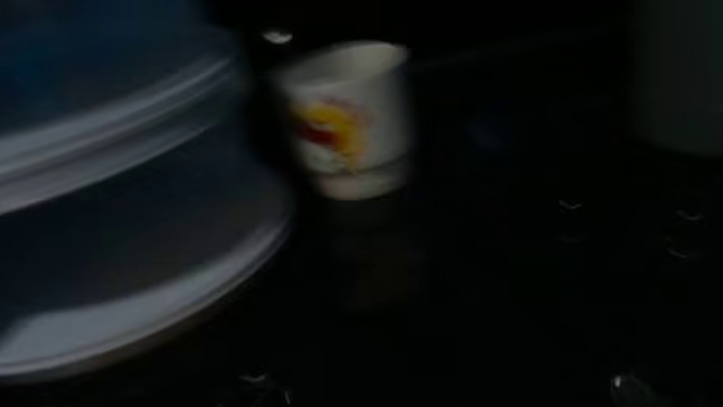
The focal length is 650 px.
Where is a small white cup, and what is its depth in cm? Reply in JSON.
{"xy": [345, 93], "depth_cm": 38.9}
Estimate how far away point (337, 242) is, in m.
0.395
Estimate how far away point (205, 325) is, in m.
0.351
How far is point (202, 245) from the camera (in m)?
0.378
